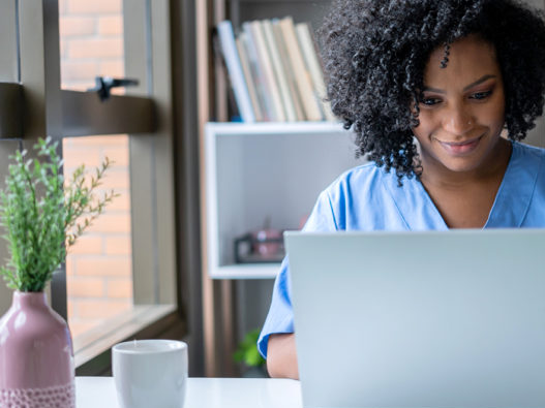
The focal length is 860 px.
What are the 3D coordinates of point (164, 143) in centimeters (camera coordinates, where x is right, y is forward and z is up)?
(-30, 245, 17)

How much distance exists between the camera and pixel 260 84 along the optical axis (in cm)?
250

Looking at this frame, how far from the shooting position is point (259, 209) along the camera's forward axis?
9.23 ft

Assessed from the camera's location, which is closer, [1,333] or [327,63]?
[1,333]

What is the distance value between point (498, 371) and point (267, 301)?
1950mm

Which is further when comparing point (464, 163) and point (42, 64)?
point (42, 64)

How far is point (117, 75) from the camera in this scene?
7.73 ft

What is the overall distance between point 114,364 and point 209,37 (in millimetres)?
1568

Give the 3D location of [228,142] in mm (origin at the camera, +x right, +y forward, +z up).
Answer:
(-133, 2602, 187)

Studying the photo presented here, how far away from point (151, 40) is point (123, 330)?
82 cm

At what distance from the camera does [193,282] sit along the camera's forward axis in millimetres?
2544

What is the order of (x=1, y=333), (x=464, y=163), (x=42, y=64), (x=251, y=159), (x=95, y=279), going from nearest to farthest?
(x=1, y=333) → (x=464, y=163) → (x=42, y=64) → (x=95, y=279) → (x=251, y=159)

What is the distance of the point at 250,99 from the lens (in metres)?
2.50

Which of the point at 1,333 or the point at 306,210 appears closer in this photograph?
the point at 1,333

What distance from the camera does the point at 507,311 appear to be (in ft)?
3.02

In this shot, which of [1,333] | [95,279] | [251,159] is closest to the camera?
[1,333]

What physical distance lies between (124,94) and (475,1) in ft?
3.77

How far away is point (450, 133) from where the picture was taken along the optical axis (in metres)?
1.36

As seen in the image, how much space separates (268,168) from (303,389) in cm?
183

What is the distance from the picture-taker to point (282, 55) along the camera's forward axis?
8.06ft

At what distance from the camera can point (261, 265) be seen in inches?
99.5

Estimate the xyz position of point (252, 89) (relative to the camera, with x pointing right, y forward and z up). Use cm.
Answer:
(-6, 250, 33)

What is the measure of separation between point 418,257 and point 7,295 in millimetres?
966
